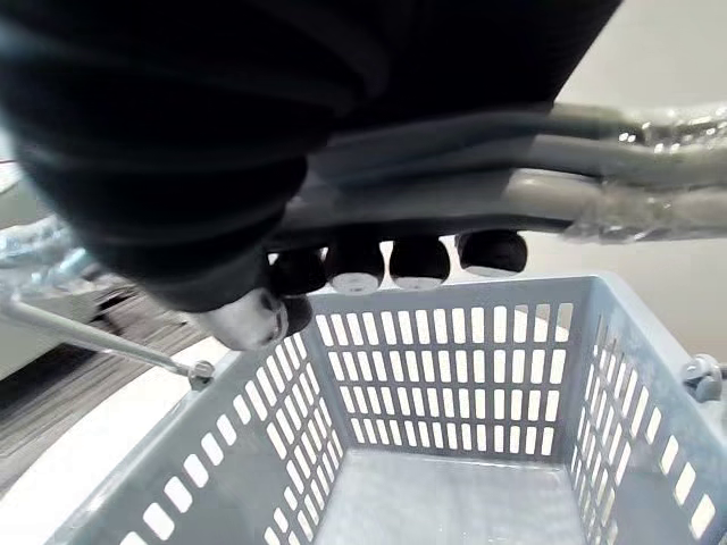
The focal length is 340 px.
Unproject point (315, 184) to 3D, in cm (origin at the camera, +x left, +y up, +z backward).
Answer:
(0.9, 2.4, -8.1)

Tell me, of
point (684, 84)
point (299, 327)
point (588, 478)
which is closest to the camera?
point (299, 327)

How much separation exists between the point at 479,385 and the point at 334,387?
0.434 ft

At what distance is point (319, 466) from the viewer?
1.001 ft

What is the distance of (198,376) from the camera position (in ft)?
0.68

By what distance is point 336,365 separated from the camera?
1.043 feet

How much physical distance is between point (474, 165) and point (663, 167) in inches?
1.47

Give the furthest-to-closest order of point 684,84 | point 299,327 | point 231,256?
1. point 684,84
2. point 299,327
3. point 231,256

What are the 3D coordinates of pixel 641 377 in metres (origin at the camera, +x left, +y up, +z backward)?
(-0.141, -0.045, -0.167)

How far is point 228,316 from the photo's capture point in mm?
85

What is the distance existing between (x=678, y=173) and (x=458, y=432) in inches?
11.44

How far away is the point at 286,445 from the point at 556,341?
218 millimetres

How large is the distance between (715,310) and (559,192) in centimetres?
53.4

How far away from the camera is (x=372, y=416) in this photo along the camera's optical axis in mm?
336

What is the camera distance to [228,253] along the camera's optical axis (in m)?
0.07

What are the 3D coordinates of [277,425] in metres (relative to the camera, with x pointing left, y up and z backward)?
(0.058, -0.106, -0.260)

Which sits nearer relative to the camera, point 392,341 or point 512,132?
point 512,132

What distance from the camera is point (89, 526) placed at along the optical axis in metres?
0.14

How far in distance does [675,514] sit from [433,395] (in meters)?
0.18

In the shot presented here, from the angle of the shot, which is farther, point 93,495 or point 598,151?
point 93,495

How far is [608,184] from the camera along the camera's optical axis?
73mm

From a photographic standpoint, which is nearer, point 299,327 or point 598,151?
point 598,151

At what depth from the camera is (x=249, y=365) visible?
241mm
